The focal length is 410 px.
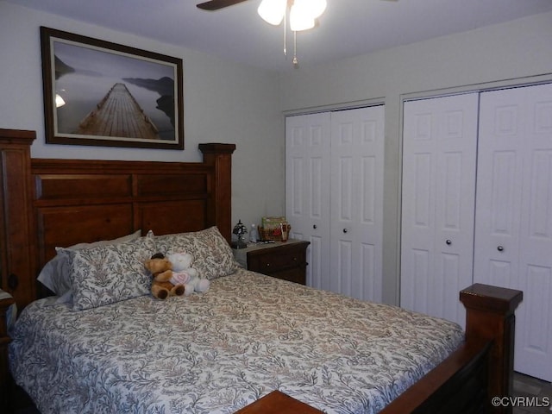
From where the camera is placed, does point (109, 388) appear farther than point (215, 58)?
No

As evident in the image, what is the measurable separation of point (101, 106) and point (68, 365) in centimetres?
171

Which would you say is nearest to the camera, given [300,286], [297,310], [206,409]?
[206,409]

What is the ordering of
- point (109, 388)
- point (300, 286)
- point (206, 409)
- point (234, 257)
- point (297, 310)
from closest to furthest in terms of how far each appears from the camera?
point (206, 409), point (109, 388), point (297, 310), point (300, 286), point (234, 257)

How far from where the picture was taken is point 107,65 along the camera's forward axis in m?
2.77

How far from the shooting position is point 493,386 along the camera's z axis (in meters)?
1.75

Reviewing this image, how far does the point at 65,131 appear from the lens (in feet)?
8.57

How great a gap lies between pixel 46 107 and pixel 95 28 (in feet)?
2.10

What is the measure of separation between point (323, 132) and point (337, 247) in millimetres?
1051

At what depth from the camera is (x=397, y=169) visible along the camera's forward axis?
3.25 m

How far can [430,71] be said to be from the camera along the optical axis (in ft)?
9.96

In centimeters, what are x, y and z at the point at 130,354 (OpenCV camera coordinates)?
(-57, 58, 162)

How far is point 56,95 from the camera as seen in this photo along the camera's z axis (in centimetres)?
256

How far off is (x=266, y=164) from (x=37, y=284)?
2176 millimetres

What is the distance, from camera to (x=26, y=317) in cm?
217

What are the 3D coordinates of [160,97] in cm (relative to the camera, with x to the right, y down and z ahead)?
(-86, -82, 308)

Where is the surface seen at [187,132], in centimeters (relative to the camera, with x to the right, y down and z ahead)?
(-71, -60, 330)

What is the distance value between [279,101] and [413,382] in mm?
3071

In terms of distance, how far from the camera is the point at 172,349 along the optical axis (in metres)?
1.65

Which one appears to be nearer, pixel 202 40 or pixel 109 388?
pixel 109 388

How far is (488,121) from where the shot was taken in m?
2.81

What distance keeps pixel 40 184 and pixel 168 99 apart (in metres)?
1.12
